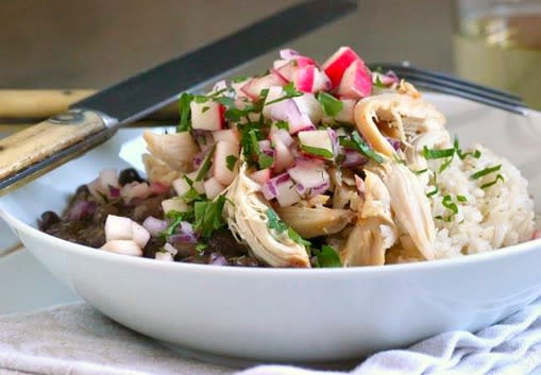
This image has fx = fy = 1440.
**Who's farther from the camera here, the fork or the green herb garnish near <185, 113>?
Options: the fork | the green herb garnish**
the fork

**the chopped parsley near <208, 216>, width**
15 mm

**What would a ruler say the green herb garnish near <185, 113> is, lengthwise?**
14 mm

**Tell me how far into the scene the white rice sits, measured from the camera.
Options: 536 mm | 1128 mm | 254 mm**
536 mm

